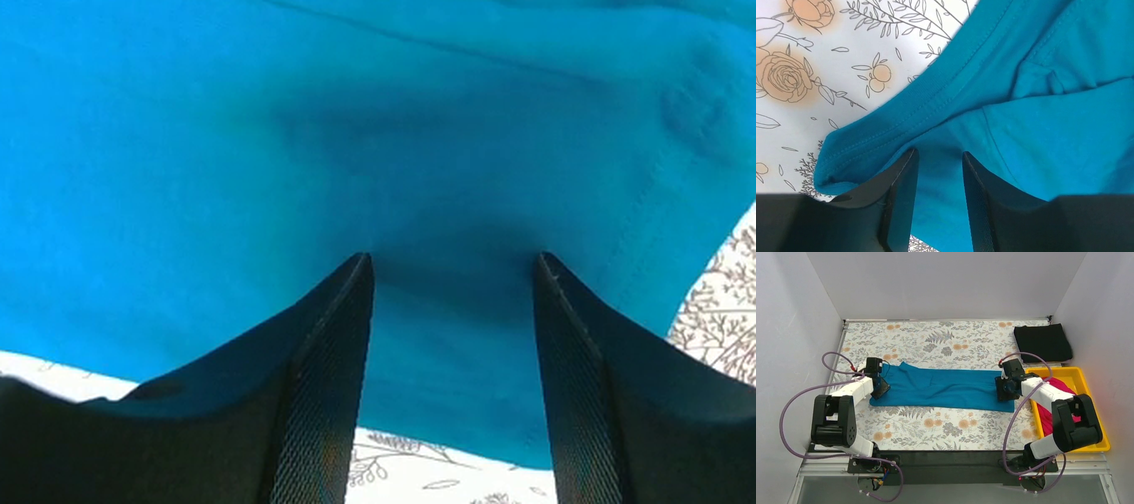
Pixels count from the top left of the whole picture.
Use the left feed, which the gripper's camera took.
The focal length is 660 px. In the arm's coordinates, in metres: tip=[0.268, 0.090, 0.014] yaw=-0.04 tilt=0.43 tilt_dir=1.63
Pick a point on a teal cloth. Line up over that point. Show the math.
Teal cloth: at (342, 26)
Where the gripper would land: (452, 257)
Gap right in the picture ≈ -0.022 m
Gap up in the picture ≈ 0.053 m
Picture right, in the arm's axes = (cos(yaw), sin(yaw)) = (cos(-0.04), sin(-0.04)) = (0.999, -0.040)
Picture up, in the arm's axes = (-sin(yaw), cos(yaw)) = (0.040, 0.999)
Move = gap right × picture right + gap up × picture up = -0.022 × (0.999, -0.040) + 0.053 × (0.040, 0.999) = (-0.020, 0.054) m
Goal = tip + move = (0.268, 0.090) + (-0.020, 0.054) = (0.248, 0.144) m
Length of the move = √((-0.020)² + 0.054²) = 0.058 m
Lined up to begin with (within 0.02 m)? 0.058 ≥ 0.02, so no
